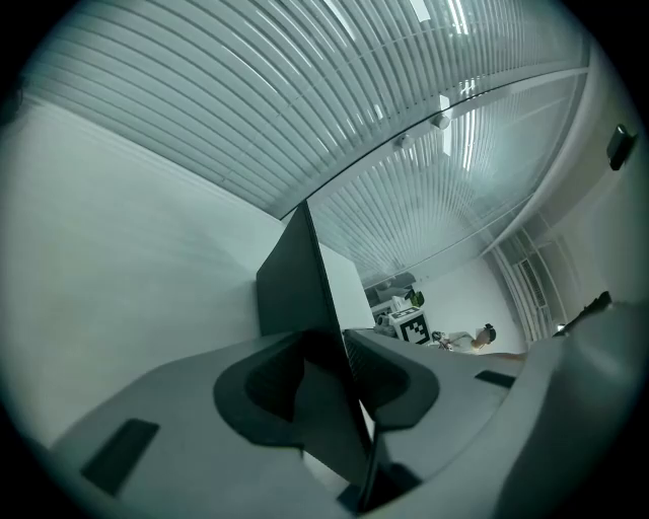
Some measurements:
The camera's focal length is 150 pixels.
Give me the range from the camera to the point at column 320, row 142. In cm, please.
25.6 centimeters
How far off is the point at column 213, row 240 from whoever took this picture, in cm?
20.7 centimeters
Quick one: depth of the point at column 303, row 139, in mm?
242 millimeters
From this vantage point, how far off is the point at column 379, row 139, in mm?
270 millimeters
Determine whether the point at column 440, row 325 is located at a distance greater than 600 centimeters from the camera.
No
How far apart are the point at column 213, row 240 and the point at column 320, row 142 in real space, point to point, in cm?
26.4 centimeters
